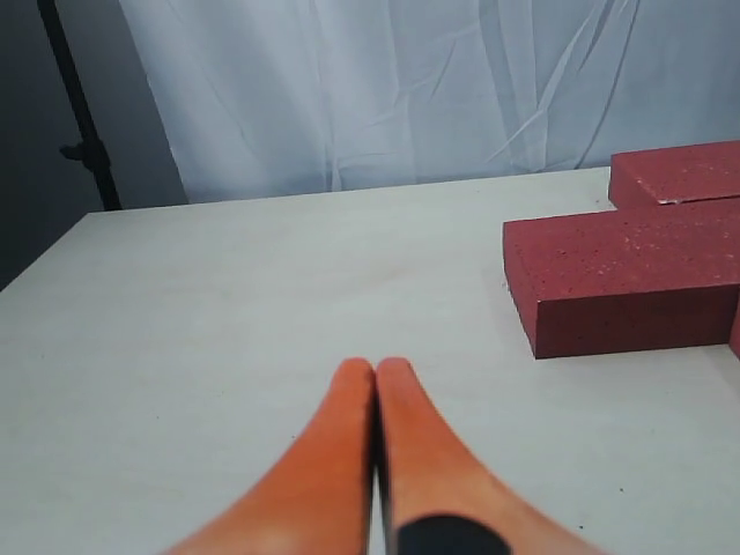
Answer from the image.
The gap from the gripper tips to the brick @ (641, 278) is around 32.8 centimeters.
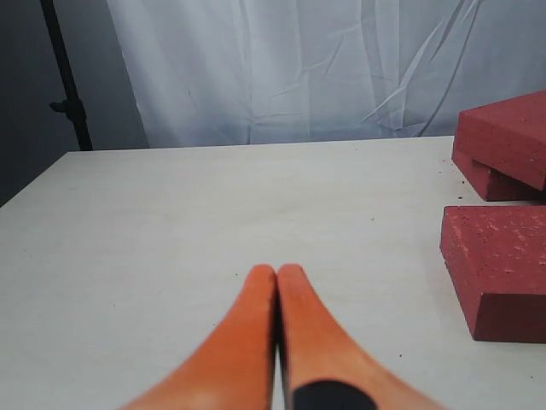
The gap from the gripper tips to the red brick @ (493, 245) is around 28.8 centimeters.
